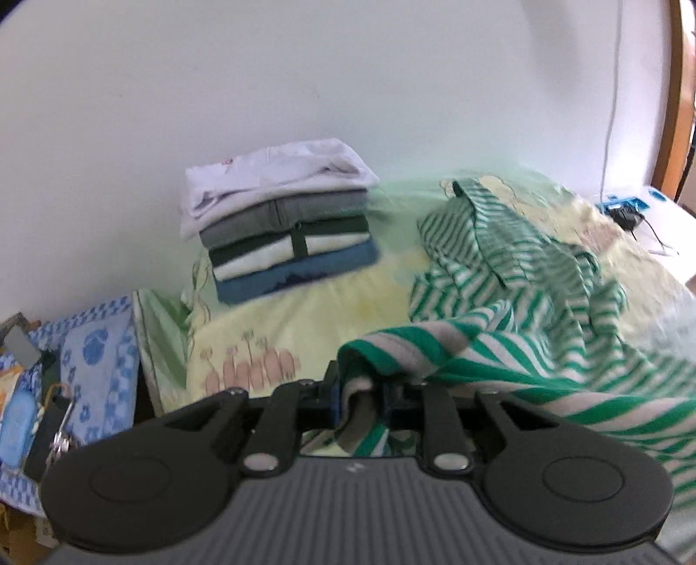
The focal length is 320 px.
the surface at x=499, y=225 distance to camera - 0.45 metres
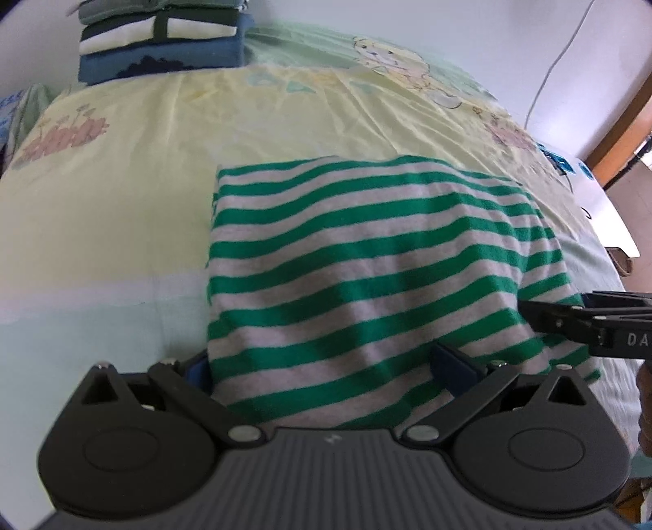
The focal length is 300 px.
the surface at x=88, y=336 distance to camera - 0.13 metres
